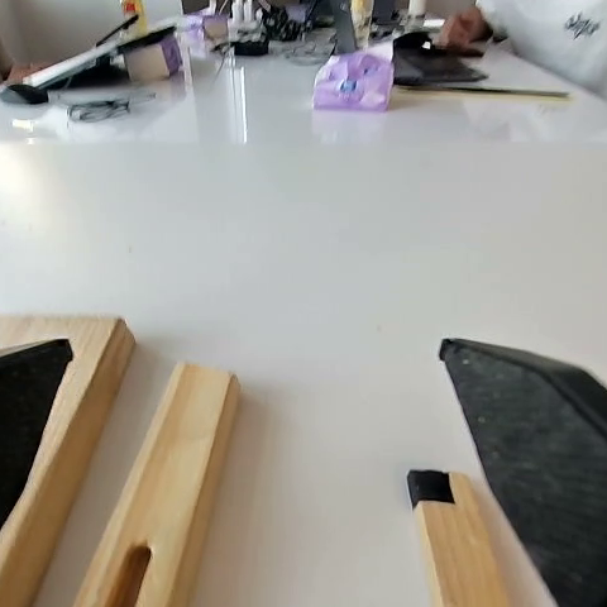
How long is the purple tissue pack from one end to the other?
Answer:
I make the purple tissue pack about 116 mm.
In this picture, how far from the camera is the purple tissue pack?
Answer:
About 573 mm from the camera.
